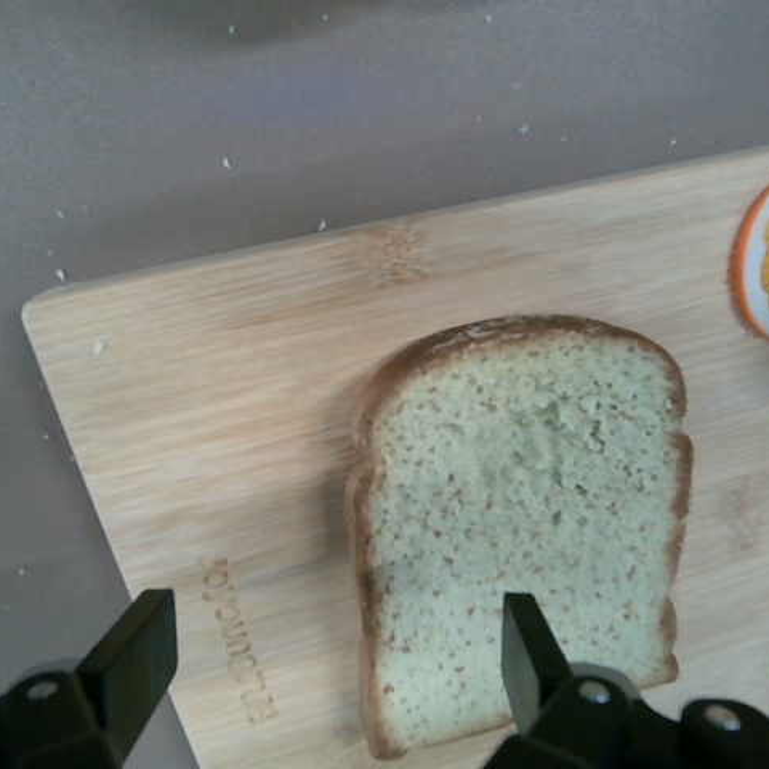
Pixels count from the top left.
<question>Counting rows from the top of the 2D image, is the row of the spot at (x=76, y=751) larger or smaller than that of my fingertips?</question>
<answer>Larger</answer>
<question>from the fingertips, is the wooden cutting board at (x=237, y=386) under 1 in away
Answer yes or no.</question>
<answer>No</answer>
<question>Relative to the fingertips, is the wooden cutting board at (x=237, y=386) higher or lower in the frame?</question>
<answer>Higher</answer>
